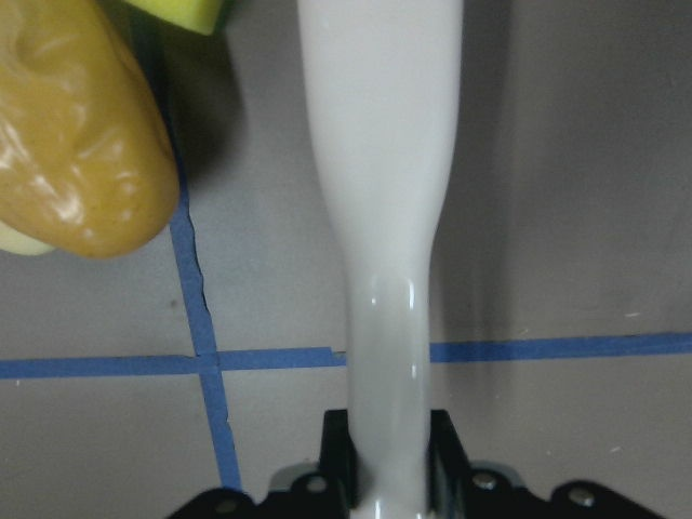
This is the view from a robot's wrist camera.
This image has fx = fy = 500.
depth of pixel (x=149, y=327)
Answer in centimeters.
21.3 centimeters
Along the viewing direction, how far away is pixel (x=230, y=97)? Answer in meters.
0.178 meters
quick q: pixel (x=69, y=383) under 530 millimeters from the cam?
yep
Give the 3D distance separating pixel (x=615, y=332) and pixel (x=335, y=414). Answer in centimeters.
12.6 centimeters
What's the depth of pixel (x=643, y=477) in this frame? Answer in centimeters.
23.3 centimeters
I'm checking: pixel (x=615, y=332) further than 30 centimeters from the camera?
nope
